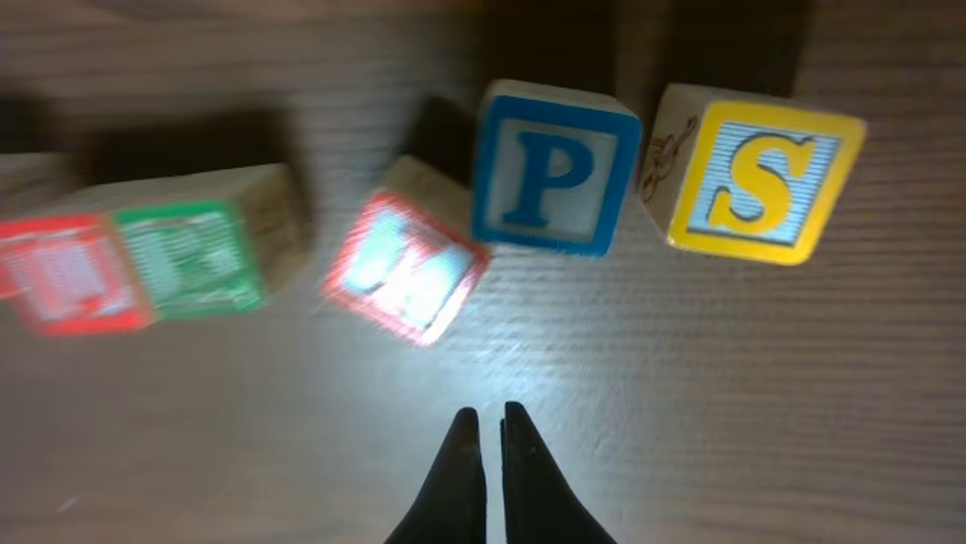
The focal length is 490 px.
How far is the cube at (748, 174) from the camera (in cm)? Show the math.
Actual size ≈ 3.1 cm
Edges: (733, 255), (764, 97)
Size in pixels = √((764 − 733)² + (255 − 97)²) = 161 px
Depth = focal length × actual size / size in pixels = 490 × 3.1 / 161 = 9.4 cm
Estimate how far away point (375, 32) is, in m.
0.116
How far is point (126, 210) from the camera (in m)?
0.108
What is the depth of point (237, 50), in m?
0.120
